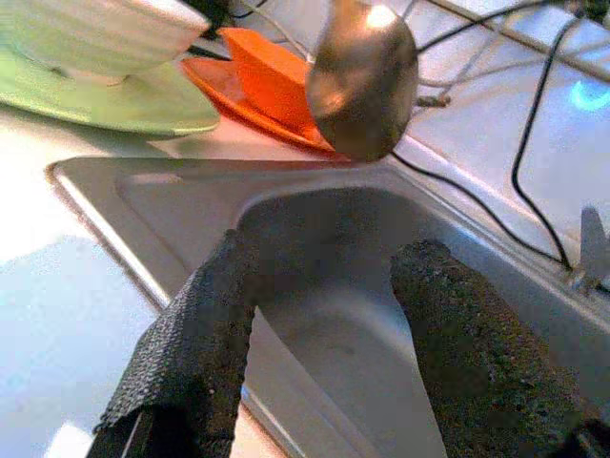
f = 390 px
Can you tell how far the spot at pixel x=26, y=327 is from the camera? 10.8 centimetres
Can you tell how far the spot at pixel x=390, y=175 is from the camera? 46.0 centimetres
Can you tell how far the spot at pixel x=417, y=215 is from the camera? 44.0 centimetres
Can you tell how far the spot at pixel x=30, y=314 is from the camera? 11.2 centimetres
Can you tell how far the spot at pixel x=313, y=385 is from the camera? 13.5 centimetres
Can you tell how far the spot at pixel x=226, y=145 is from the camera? 29.7 centimetres
